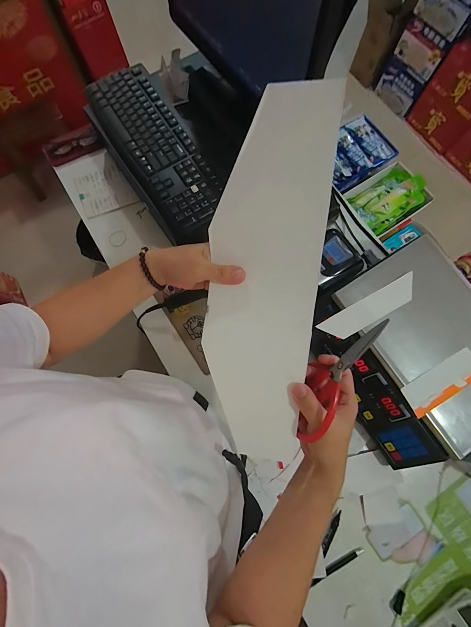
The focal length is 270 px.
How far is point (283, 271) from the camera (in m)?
0.27
